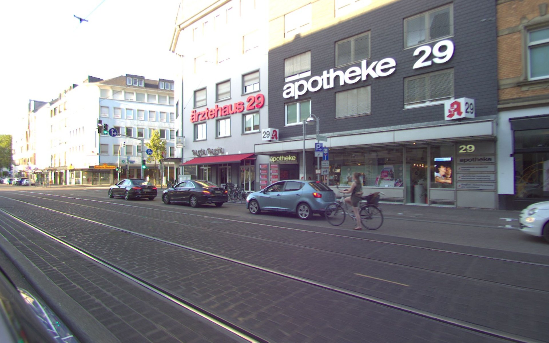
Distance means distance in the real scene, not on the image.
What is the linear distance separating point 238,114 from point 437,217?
16226mm

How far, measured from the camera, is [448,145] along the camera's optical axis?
14058 millimetres

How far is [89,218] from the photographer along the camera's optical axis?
33.1 ft

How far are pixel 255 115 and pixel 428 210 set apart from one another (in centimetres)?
1382

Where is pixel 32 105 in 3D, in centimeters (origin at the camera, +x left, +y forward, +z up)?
(6162, 7393, 1638)

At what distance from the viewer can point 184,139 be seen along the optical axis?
28217 millimetres

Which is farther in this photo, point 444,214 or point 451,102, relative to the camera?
point 451,102

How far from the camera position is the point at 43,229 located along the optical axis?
7.84 m

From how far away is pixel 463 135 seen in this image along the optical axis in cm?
1173

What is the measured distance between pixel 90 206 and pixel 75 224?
701 centimetres

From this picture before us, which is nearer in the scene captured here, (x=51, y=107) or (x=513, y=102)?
(x=513, y=102)

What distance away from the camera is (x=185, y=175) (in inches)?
1093

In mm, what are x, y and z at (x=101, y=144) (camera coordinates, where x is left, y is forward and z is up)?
(27882, 47253, 4247)

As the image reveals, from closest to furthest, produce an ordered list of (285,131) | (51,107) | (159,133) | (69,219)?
(69,219) < (285,131) < (159,133) < (51,107)

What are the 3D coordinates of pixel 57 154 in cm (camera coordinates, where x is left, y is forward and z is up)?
(4376, 5860, 319)

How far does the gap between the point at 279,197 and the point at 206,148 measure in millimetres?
16450

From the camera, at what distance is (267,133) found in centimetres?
1949

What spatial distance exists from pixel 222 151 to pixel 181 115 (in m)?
7.49

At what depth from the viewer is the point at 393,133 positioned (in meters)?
13.5

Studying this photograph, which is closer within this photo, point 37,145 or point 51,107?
point 51,107

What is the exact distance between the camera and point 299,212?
33.2 ft

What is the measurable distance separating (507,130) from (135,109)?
2008 inches

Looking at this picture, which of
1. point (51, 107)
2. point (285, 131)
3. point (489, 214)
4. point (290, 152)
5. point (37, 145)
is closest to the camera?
point (489, 214)
